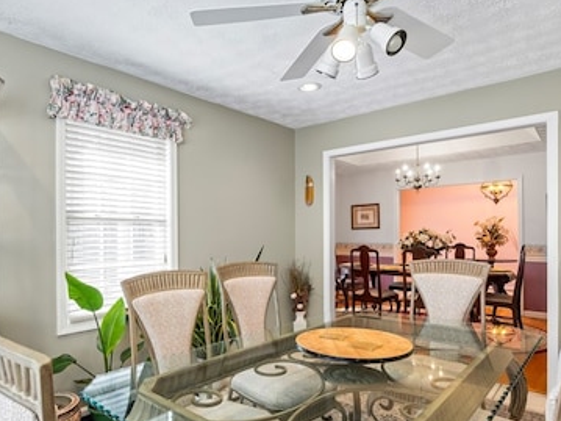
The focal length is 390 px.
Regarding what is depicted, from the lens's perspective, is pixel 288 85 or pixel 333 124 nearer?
pixel 288 85

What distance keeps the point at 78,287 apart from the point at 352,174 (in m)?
6.71

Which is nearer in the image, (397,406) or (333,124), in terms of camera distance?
(397,406)

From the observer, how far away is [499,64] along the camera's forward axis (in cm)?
310

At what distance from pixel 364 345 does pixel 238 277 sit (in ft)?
3.11

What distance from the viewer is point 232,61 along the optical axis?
9.28 ft

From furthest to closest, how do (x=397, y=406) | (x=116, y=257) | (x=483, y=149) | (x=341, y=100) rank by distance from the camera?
(x=483, y=149) > (x=341, y=100) > (x=116, y=257) > (x=397, y=406)

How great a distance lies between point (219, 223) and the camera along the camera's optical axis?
146 inches

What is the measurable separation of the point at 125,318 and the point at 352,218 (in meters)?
6.48

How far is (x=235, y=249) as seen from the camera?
12.7 feet

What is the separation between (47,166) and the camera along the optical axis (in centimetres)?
248

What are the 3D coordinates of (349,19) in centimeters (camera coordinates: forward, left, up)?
(157, -25, 73)

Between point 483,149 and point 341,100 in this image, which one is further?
point 483,149

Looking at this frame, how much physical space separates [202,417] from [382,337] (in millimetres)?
1012

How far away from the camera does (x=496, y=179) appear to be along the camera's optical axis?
7.07 m

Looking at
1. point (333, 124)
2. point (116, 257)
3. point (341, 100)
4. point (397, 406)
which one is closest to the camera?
point (397, 406)

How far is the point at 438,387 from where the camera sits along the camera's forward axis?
1540 millimetres

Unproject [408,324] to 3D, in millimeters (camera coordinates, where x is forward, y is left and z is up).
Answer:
(2556, -797, -731)

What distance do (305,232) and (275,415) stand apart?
3.35 m

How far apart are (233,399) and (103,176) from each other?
2031 mm

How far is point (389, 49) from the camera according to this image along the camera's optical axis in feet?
5.31

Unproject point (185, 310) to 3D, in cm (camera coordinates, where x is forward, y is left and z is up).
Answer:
(205, 52, -54)

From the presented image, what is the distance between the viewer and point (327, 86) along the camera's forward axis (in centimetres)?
341
